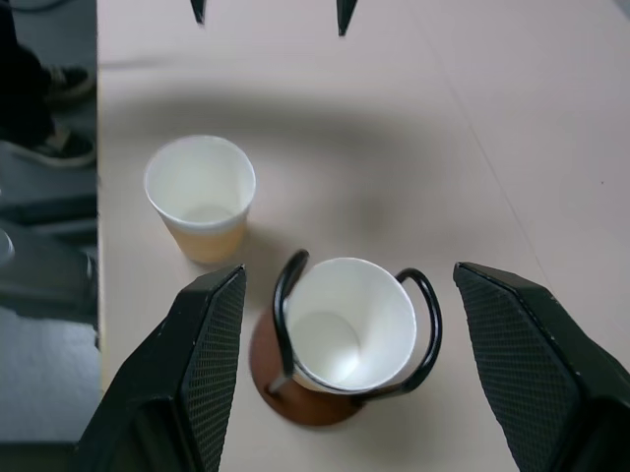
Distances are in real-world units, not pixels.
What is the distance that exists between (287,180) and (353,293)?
0.502 ft

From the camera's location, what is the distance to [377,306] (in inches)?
9.84

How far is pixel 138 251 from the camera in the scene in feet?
1.048

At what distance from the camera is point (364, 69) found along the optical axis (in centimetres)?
45.4

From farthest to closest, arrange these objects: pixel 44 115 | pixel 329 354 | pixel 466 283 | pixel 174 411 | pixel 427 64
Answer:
pixel 44 115 > pixel 427 64 > pixel 329 354 > pixel 466 283 > pixel 174 411

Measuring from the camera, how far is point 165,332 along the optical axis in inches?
2.70

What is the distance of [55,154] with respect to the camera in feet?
3.467

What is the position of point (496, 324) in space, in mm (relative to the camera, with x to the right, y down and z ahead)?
(40, 19, 83)

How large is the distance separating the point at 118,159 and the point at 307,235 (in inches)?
7.33

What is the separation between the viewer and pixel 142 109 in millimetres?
381

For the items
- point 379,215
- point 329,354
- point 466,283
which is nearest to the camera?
point 466,283

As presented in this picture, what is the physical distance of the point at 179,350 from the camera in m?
0.065

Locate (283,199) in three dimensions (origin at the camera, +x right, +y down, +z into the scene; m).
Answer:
(-0.024, -0.034, 0.359)

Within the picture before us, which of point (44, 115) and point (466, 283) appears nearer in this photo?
point (466, 283)

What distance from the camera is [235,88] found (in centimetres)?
40.9

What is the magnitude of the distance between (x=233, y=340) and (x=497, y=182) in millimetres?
399

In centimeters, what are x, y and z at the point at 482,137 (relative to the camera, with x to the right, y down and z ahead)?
(19.7, -11.3, 44.0)

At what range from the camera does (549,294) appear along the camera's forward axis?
77 millimetres

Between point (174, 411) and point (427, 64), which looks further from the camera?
point (427, 64)

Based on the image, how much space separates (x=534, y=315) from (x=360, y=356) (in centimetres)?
22.6

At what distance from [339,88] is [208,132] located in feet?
0.511

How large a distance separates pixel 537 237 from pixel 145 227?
0.377 meters

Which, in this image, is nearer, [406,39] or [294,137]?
[294,137]
